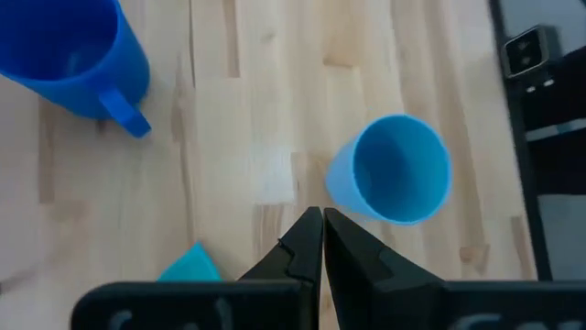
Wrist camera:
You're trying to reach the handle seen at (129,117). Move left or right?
left
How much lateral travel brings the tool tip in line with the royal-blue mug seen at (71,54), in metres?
Probably 0.208 metres to the left.
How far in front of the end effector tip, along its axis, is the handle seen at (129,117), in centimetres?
Around 10.3 centimetres forward.
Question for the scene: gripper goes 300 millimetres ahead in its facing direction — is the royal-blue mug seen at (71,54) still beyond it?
No.
